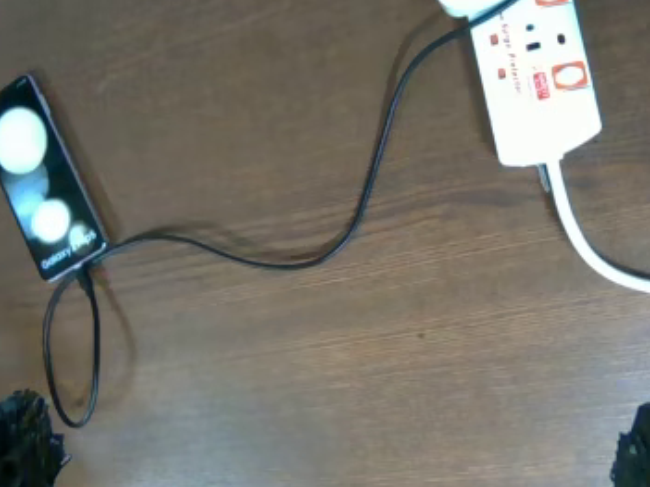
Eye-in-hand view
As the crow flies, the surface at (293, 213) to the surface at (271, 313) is 7.8 centimetres.
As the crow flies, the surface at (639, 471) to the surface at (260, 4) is 42.7 centimetres.
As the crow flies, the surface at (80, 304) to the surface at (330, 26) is 30.6 centimetres.
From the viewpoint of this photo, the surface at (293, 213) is 45.1 centimetres away.
